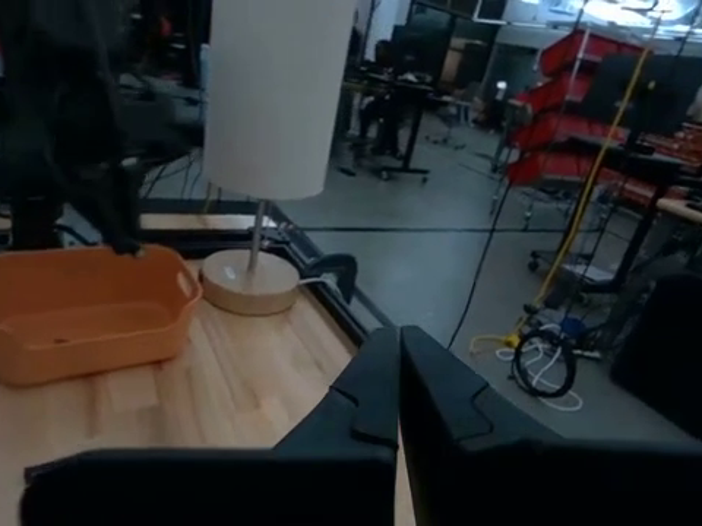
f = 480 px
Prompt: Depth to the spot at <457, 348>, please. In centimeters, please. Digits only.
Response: 228.2

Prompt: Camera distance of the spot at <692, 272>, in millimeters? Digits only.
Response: 2140

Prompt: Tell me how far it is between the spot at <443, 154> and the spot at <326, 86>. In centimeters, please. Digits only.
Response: 543.6

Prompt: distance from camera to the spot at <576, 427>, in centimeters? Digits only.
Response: 192.2

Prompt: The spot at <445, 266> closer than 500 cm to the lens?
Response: yes

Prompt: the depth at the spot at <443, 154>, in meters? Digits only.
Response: 5.735

